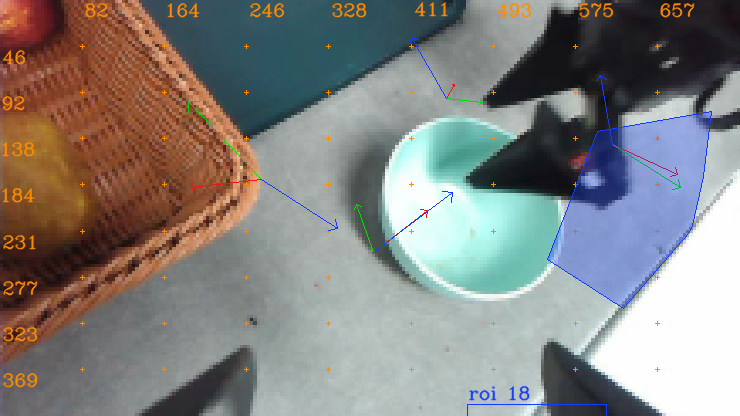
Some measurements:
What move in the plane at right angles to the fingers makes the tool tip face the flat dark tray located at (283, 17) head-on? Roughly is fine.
9cm left; 7cm up
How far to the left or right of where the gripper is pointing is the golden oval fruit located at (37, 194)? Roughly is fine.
17cm left
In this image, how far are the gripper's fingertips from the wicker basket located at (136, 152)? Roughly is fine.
27cm
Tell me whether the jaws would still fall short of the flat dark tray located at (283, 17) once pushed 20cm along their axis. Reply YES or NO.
YES
